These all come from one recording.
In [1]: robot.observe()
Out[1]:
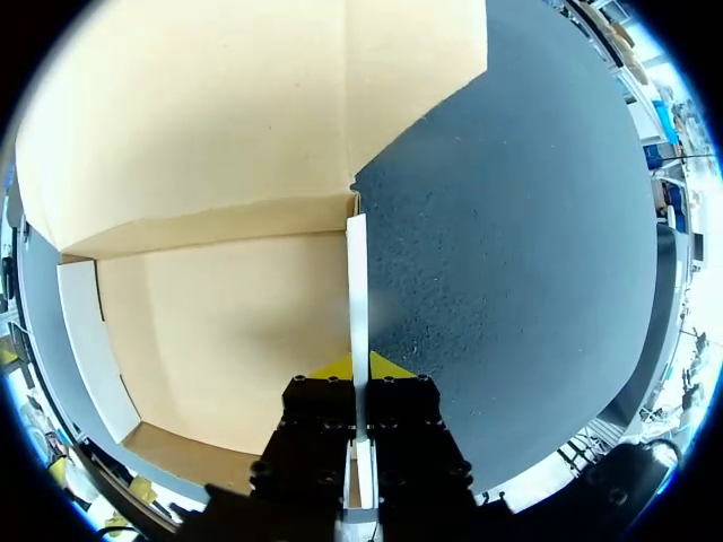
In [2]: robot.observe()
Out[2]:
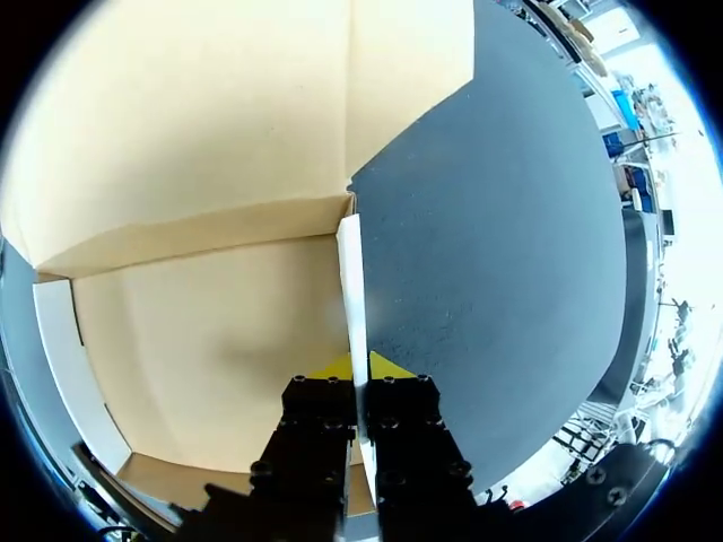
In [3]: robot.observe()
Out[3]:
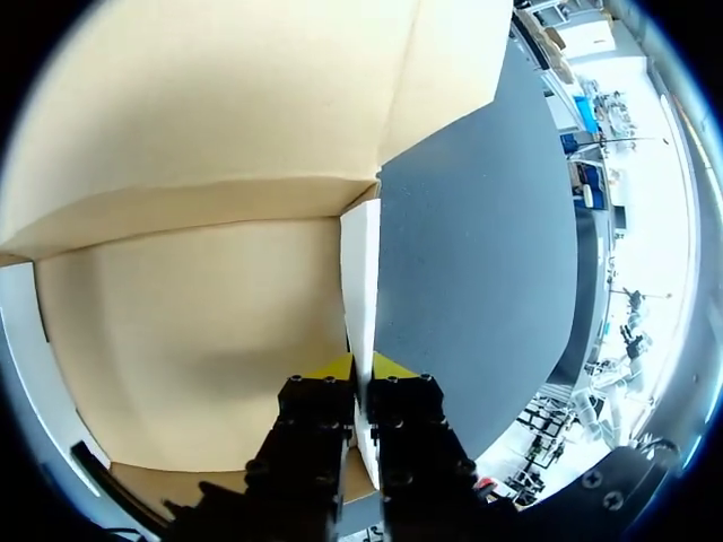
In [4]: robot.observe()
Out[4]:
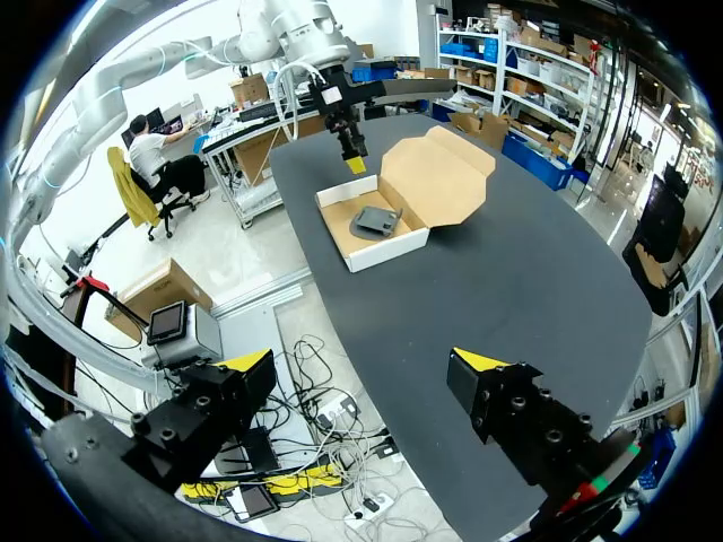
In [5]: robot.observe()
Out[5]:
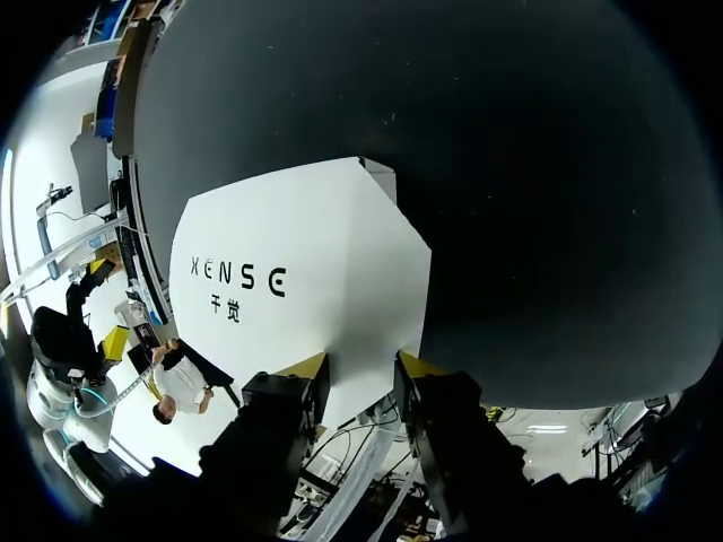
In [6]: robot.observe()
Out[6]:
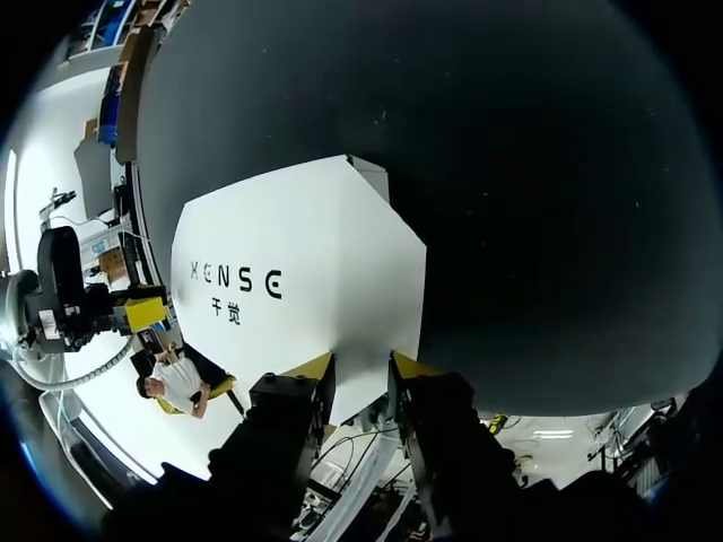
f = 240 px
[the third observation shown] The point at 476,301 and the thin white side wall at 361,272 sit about 11 cm from each other.
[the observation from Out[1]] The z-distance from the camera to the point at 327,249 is 10 cm.
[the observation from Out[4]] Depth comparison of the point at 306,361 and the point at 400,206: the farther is the point at 306,361.
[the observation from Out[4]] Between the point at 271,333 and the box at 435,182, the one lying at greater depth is the point at 271,333.
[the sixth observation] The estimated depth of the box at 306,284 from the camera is 12 cm.
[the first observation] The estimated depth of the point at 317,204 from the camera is 10 cm.
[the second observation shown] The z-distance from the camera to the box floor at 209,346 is 9 cm.
